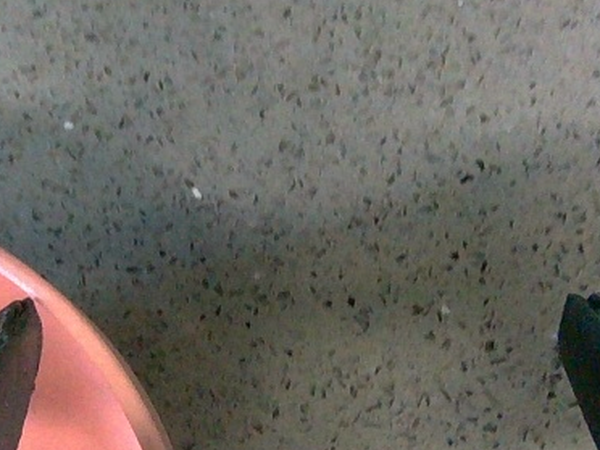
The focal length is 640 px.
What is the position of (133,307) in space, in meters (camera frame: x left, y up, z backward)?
(0.038, -0.019, -0.146)

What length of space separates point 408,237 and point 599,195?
0.042 meters

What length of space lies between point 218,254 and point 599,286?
0.082 m

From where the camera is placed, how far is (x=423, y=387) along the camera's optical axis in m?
0.142

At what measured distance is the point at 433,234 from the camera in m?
0.147

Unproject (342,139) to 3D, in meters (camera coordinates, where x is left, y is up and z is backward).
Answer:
(-0.010, 0.020, -0.150)

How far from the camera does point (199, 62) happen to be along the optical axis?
154 mm

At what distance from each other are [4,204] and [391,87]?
9.7cm

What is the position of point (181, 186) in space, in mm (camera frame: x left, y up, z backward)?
(28, 9, -150)

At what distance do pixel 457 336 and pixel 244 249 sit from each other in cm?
4.9

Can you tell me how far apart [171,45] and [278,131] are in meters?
0.035

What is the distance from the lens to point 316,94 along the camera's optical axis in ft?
0.499

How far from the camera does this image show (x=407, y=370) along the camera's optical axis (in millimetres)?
143

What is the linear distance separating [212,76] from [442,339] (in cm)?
8.0

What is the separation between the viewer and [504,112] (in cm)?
15.0

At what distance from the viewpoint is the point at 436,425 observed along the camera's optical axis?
0.141 meters

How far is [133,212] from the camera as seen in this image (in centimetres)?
14.9

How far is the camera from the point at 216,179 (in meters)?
0.150
